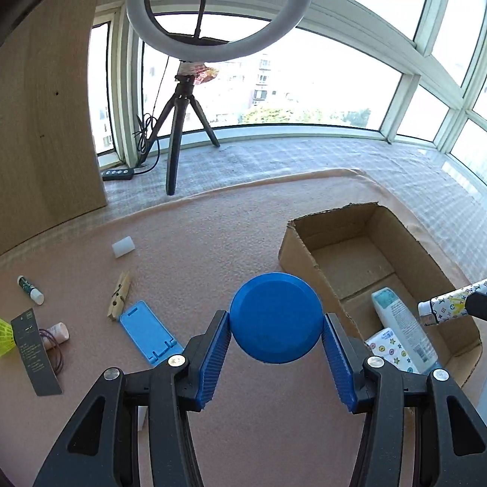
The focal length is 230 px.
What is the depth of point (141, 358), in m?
0.18
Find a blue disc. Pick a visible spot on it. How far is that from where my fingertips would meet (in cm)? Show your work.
Where the fingertips would meet: at (275, 315), depth: about 13.1 cm
Blue disc: at (275, 315), depth: about 11.1 cm
Forward = object depth - fingertip depth = 11.1 - 13.1 = -2.0 cm
Right of the fingertips: about 0.0 cm
Down from the fingertips: about -0.5 cm
Distance = sqrt(forward^2 + right^2 + down^2) = sqrt((-2.0)^2 + 0.0^2 + (-0.5)^2) = 2.1 cm
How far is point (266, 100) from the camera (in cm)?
48.8
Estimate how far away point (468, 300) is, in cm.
12.9
